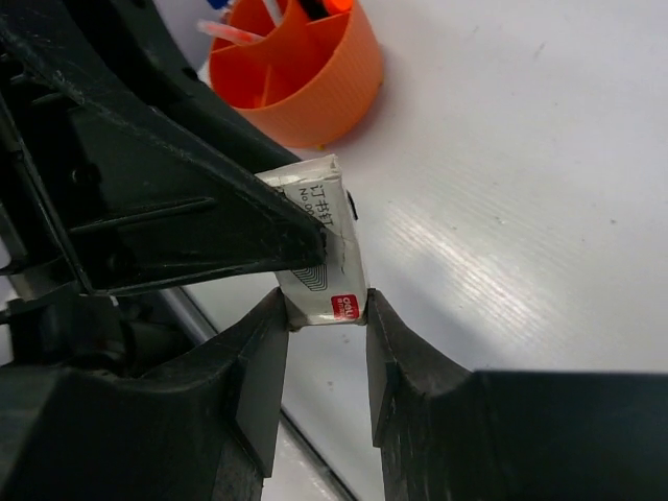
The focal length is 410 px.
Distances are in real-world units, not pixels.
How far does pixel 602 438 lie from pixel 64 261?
152 mm

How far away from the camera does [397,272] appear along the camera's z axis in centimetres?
34.8

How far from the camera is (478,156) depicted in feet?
1.128

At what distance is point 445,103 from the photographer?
36.9 cm

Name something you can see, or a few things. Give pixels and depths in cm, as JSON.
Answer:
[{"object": "red label", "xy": [344, 307], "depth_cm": 12.2}]

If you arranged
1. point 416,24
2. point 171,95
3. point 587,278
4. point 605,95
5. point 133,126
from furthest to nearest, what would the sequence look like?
1. point 416,24
2. point 605,95
3. point 587,278
4. point 171,95
5. point 133,126

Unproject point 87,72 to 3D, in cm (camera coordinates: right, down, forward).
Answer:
(-7.2, -4.9, 11.4)

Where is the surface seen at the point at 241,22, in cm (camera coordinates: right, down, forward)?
(-8.8, -19.6, 35.4)

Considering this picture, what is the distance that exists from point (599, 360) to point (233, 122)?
273mm

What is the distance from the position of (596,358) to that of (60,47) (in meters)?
0.323

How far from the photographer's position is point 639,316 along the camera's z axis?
0.880ft

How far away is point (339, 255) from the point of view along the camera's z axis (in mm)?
129

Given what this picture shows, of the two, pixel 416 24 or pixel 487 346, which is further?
pixel 416 24

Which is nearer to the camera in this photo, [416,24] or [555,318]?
[555,318]

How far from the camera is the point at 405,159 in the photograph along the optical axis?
0.372 m

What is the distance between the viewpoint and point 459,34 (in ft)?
1.252

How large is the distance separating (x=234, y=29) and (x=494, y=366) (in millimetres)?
323

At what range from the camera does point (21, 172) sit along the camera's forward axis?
4.86 inches
